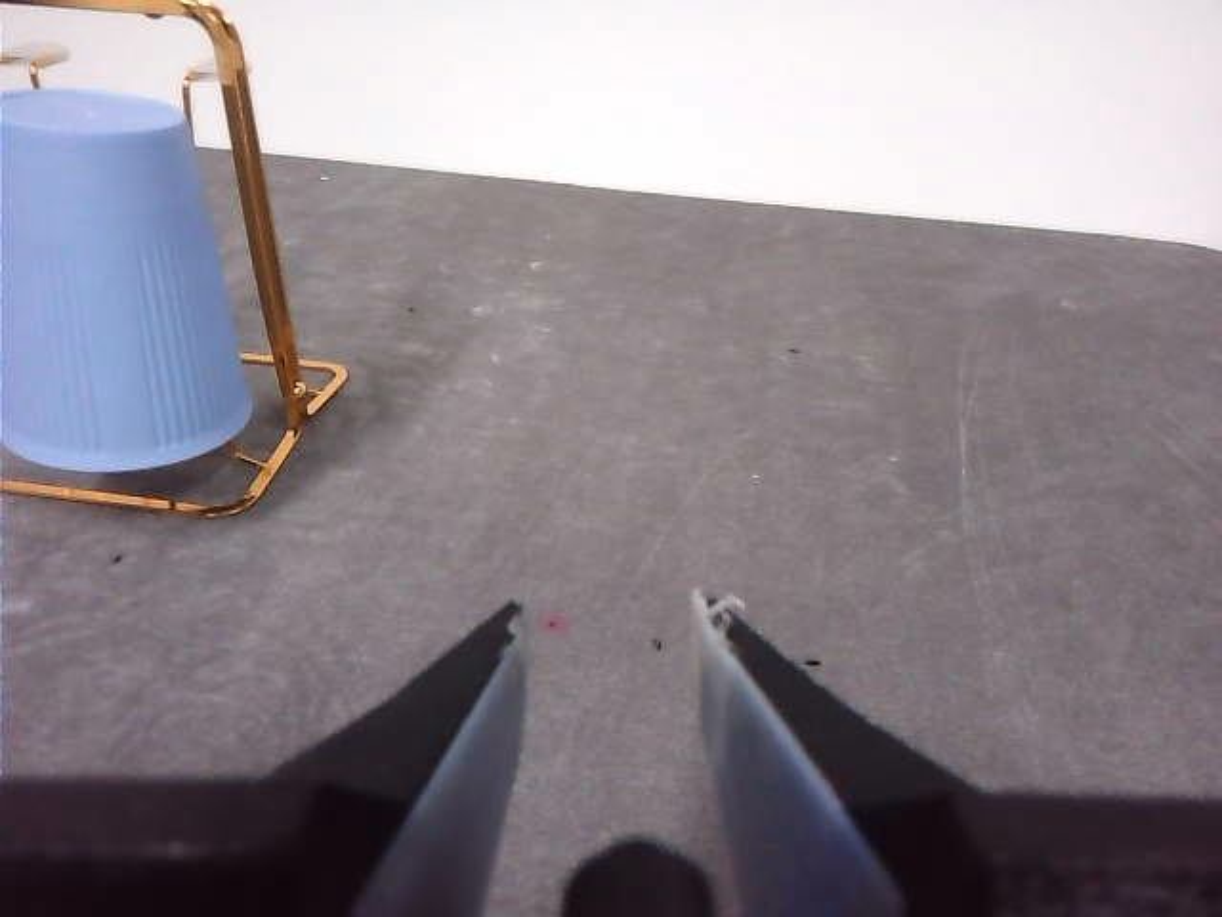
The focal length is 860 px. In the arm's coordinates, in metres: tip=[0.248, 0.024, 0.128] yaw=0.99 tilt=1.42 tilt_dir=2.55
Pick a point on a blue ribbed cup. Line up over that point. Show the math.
Blue ribbed cup: at (121, 367)
Where the gripper would land: below the image
Gap right in the image: about -0.157 m
Gap up in the image: about 0.150 m
Image right, in the arm's axes = (cos(yaw), sin(yaw)) = (cos(0.99), sin(0.99)) = (0.549, 0.836)
Image up, in the arm's axes = (-sin(yaw), cos(yaw)) = (-0.836, 0.549)
Move = gap right * image right + gap up * image up = -0.157 * (0.549, 0.836) + 0.150 * (-0.836, 0.549) = (-0.212, -0.049) m
Target = tip + move = (0.248, 0.024) + (-0.212, -0.049) = (0.036, -0.025) m
Distance to move = sqrt((-0.212)^2 + (-0.049)^2) = 0.218 m
Lined up before moving (within 0.02 m)? 0.218 >= 0.02, so no
